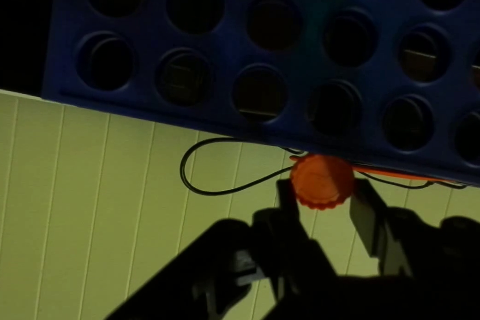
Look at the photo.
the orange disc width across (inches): 1.1
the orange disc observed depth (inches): 6.1
